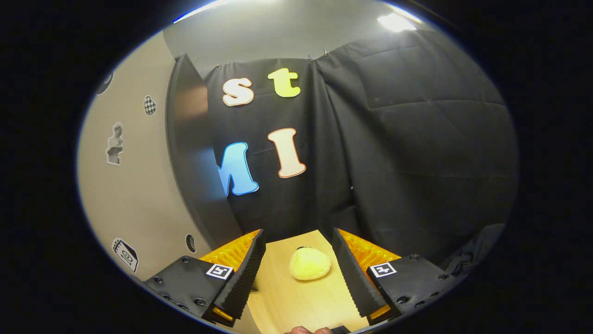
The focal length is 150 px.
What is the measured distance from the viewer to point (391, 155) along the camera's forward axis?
0.576 m

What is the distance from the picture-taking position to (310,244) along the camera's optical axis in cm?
67.6

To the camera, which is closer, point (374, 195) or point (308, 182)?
point (374, 195)

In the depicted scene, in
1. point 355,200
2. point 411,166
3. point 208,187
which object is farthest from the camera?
point 355,200

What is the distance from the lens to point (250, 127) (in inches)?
29.05

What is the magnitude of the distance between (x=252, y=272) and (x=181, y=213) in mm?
233

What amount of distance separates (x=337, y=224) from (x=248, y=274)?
89.1 cm

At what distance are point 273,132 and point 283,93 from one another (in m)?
0.305

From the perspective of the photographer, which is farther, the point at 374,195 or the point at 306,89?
the point at 306,89

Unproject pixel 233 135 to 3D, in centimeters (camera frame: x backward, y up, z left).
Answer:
(-70.3, 20.6, 33.4)

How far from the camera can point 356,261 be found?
0.264 feet

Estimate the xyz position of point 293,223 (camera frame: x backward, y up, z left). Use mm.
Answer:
(-831, -359, 23)

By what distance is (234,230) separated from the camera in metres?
0.488

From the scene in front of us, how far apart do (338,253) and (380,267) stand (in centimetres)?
6.1

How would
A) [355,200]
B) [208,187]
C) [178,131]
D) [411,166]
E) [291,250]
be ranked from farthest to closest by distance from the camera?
[355,200] → [291,250] → [411,166] → [208,187] → [178,131]

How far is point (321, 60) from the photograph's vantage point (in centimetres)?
78.1

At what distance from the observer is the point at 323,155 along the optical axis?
835mm

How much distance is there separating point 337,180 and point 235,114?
0.708 m

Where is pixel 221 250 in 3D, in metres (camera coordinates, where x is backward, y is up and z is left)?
(-0.093, -0.074, 0.062)

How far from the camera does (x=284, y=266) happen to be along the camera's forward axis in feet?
1.799

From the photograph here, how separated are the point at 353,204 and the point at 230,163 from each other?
2.378 feet

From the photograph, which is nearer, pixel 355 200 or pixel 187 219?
pixel 187 219

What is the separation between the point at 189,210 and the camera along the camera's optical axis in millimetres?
246
